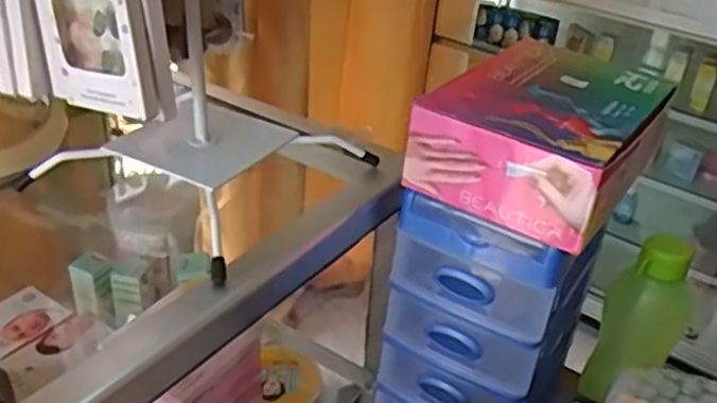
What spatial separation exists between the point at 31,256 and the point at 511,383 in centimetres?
78.1

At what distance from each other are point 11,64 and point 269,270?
210 millimetres

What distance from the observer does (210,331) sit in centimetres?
44.3

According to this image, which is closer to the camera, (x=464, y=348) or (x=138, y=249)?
(x=464, y=348)

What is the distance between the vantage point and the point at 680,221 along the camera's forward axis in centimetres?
231.3

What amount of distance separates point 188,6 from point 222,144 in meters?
0.106

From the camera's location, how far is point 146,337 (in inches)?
16.98

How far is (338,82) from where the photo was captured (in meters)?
1.641

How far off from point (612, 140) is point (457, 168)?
4.13 inches

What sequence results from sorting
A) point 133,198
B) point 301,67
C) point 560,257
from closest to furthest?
point 560,257 → point 133,198 → point 301,67

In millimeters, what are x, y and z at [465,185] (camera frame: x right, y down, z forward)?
(75, -12, 509)

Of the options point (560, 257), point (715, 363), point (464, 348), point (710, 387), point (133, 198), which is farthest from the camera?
point (715, 363)

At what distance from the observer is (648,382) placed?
1.308 feet

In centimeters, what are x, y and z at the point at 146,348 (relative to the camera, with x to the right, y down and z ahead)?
(-12.2, 8.5, 42.1)

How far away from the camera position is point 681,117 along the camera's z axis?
163.8cm

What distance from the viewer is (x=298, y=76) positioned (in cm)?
146.9

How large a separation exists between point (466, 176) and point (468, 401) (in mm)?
206

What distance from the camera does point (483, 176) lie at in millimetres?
496

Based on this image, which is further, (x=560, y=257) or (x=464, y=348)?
(x=464, y=348)

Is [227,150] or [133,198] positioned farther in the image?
[133,198]

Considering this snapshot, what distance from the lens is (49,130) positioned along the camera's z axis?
564 mm

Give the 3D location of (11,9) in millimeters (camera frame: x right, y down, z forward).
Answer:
(-211, -117, 441)

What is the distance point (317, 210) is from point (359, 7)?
114.2cm
